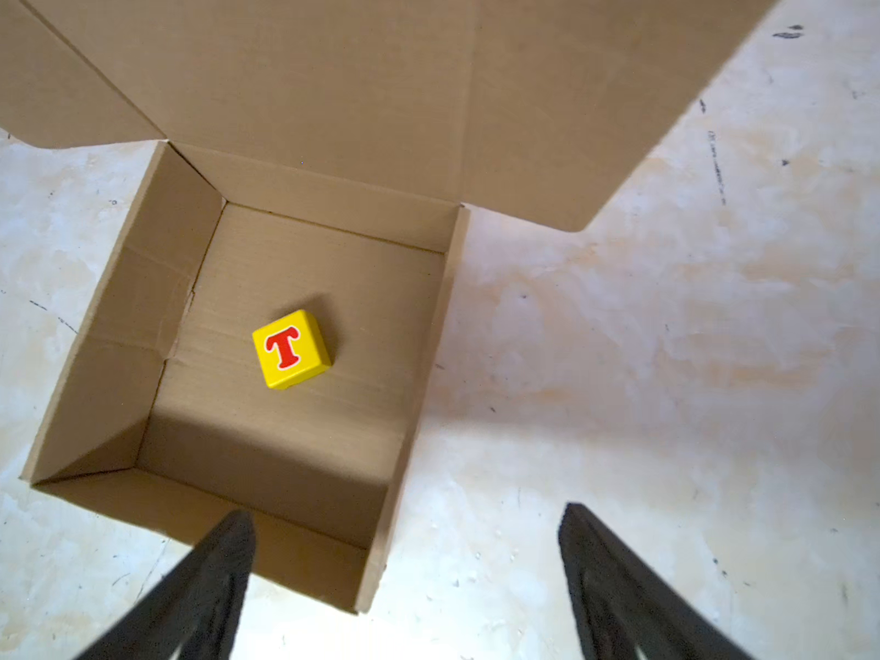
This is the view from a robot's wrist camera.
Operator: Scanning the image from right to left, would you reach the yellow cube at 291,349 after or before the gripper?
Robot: after
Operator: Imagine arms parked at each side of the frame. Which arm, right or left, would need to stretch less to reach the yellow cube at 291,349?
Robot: left
